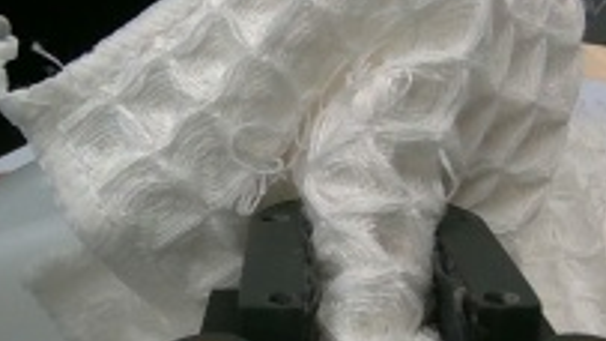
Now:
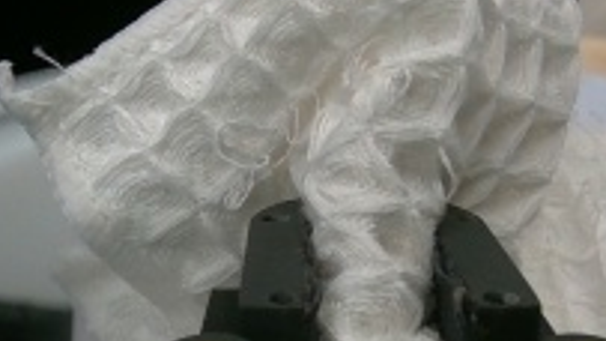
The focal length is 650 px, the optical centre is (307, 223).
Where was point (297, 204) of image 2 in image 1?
moved
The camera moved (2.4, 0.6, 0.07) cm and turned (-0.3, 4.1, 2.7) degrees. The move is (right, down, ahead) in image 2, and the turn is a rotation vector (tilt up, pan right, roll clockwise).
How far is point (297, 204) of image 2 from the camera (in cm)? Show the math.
In image 1: it moved, so can't triangulate
Depth ≈ 9.9 cm
